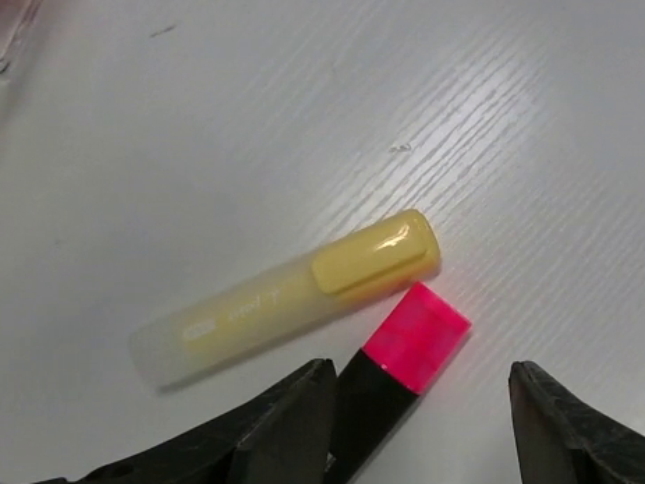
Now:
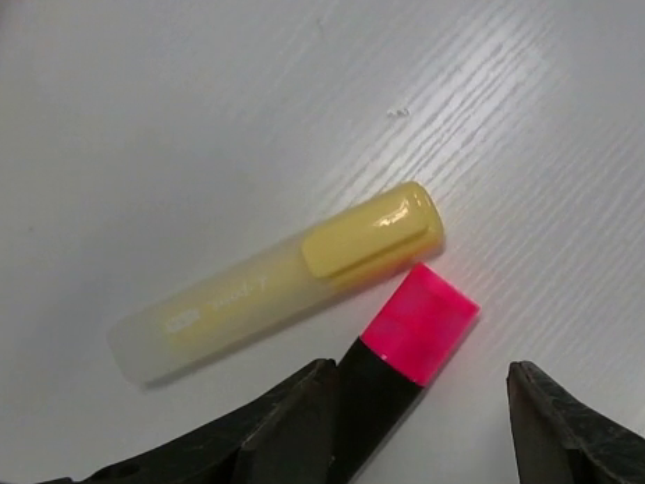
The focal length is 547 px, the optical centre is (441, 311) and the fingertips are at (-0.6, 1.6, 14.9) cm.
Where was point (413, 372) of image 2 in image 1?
[410, 381]
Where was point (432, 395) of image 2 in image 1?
[427, 402]
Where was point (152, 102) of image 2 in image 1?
[174, 131]
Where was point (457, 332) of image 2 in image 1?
[451, 346]
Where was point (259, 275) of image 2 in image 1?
[272, 289]
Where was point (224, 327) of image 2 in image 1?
[238, 336]
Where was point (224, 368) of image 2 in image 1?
[235, 375]
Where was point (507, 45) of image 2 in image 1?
[500, 90]
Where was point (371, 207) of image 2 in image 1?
[375, 230]
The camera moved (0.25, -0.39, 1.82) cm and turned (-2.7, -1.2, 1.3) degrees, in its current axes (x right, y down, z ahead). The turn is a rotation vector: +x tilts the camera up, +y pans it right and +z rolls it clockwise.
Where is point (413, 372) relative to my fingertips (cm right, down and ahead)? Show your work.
In image 1: (410, 381)
Lens distortion: small
Corrected for the turn = (410, 381) rotated by (2.7, 1.2, -1.3) degrees = (423, 355)
Shift in y = 355 - 372 = -17 px
Pixels from centre = 355 - 311 = 44 px
Depth = (focal length × move down - pixels from centre × move ahead) / shift = (547 × (-0.39) - 44 × 1.82) / (-17) = (-213.33 - 80.08) / (-17) = -293.41 / (-17) = 17.3 cm
Right of the camera = (x - centre x) × depth / focal length = (413 - 441) × 17.3 / 547 = -0.9 cm
Down from the camera = (y - centre y) × depth / focal length = (372 - 311) × 17.3 / 547 = 1.9 cm
Offset = (right, down, depth) - fingertips = (-0.9, 1.9, 17.3) - (-0.6, 1.6, 14.9) = (-0.3, 0.3, 2.4) cm
Between the fingers? no
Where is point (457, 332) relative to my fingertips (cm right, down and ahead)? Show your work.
In image 1: (451, 346)
Lens distortion: small, but the point shifts too little to triangulate reliably
Estimated depth ≈ 17.6 cm
Right of the camera = (x - centre x) × depth / focal length = (457 - 441) × 17.6 / 547 = 0.5 cm
Down from the camera = (y - centre y) × depth / focal length = (332 - 311) × 17.6 / 547 = 0.7 cm
Offset = (right, down, depth) - fingertips = (0.5, 0.7, 17.6) - (-0.6, 1.6, 14.9) = (1.1, -0.9, 2.7) cm
Between the fingers? no
